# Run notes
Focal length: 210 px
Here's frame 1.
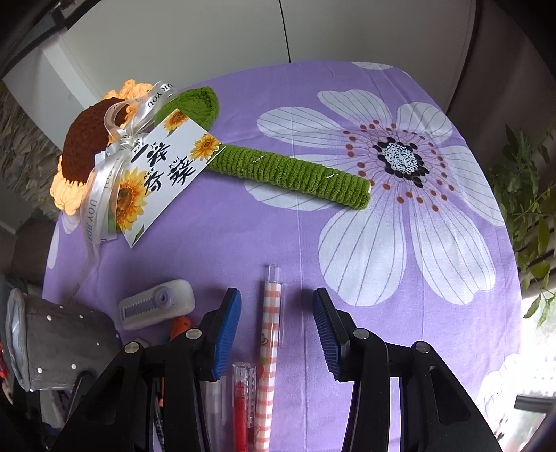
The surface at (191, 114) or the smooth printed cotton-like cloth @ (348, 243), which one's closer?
The smooth printed cotton-like cloth @ (348, 243)
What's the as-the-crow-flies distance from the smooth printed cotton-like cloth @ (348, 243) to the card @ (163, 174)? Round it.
15 cm
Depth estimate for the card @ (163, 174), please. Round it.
15 cm
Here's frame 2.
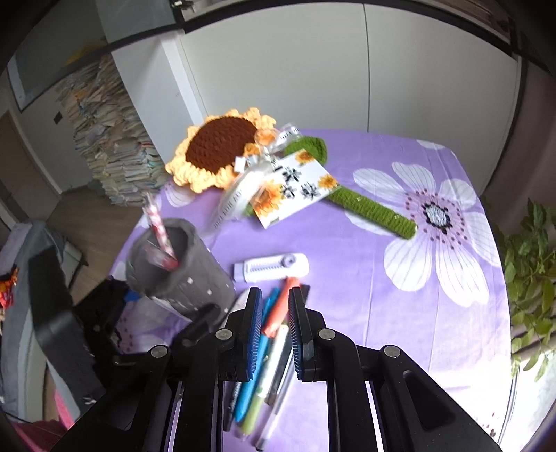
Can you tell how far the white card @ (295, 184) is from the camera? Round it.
27 cm
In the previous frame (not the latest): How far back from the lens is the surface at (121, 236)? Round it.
17 cm
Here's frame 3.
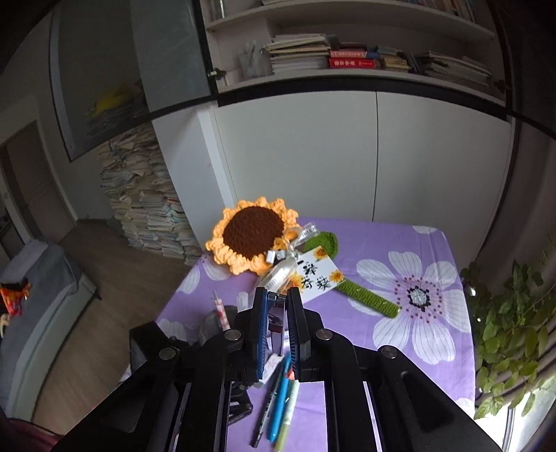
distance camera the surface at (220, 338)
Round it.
8 cm
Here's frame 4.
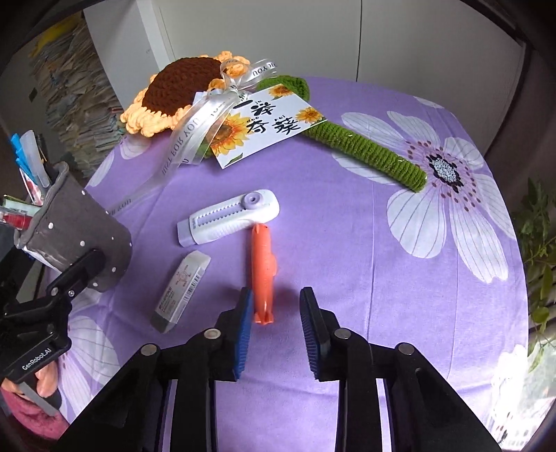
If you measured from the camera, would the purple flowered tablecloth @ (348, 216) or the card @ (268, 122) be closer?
The purple flowered tablecloth
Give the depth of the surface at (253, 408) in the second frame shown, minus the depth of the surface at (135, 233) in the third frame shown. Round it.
-122 cm
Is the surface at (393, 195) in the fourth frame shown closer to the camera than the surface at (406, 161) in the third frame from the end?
Yes
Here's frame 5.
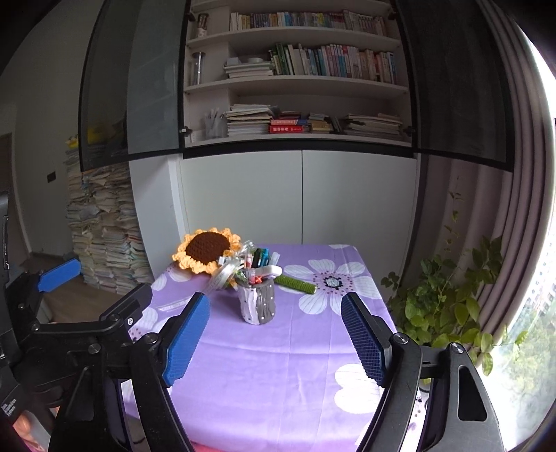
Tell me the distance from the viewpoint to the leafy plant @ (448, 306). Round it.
50 cm
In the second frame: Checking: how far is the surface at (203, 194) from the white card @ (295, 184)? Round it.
16 cm
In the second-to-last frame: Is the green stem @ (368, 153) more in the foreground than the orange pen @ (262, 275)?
No
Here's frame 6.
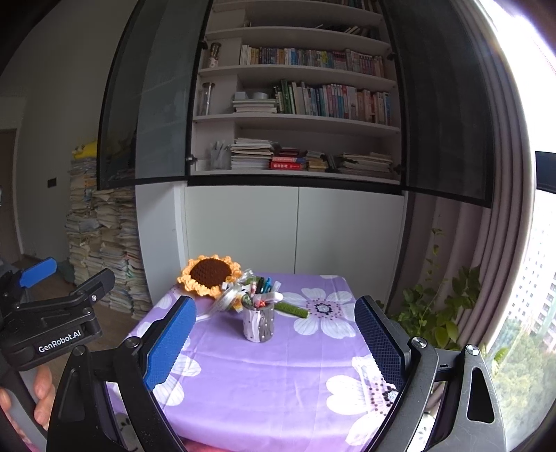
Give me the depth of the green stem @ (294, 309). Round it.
54 cm
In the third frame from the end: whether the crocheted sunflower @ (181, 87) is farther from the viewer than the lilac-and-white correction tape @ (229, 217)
Yes
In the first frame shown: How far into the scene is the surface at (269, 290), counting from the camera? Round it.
13 cm
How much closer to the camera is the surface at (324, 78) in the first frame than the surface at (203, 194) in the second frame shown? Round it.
13 cm
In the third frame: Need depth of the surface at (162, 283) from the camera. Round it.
116 cm
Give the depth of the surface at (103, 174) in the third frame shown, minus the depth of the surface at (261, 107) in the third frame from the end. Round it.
88 cm
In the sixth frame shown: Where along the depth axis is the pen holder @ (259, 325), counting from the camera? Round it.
43 cm
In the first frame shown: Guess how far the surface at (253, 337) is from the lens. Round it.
12 cm
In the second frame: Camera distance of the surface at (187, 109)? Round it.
55 cm
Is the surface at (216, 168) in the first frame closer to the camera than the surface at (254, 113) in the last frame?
Yes
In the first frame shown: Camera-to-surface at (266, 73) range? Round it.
24 cm
